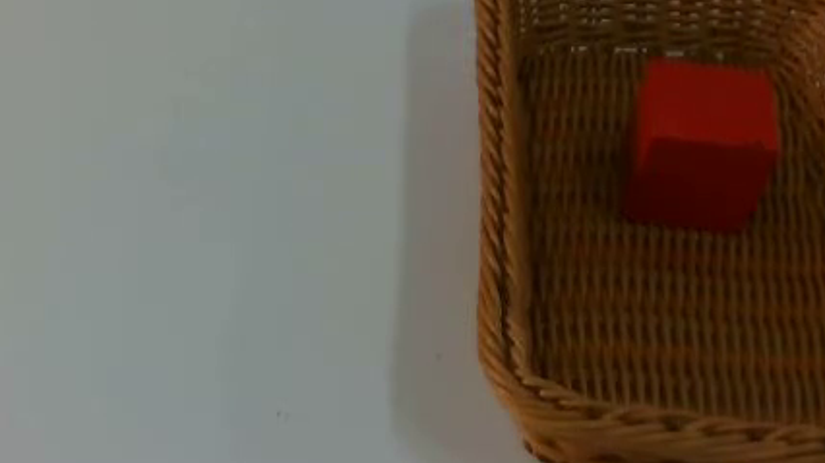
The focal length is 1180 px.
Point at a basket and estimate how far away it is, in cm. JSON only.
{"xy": [514, 196], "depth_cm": 45.8}
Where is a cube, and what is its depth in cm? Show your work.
Location: (703, 144)
Opposite edges: (694, 228), (716, 65)
Apparent span = sqrt((716 - 694)**2 + (228 - 65)**2) = 164 px
True span ~ 6.8 cm
Distance from the camera = focal length * true span / apparent span = 1180 * 6.8 / 164 = 48.9 cm
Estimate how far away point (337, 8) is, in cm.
64.1
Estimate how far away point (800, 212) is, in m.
0.524
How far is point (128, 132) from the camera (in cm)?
57.6
